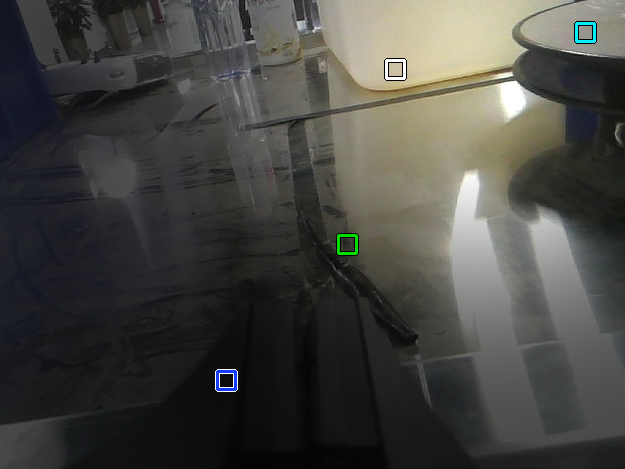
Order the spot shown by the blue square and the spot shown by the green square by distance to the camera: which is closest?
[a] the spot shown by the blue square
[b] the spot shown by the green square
[a]

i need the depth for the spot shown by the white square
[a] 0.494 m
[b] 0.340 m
[a]

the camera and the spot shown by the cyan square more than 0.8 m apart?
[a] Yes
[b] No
[b]

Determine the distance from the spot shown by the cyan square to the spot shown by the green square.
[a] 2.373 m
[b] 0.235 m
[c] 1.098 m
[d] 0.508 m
[b]

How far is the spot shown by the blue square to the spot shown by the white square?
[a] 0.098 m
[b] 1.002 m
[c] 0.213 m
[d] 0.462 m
[d]

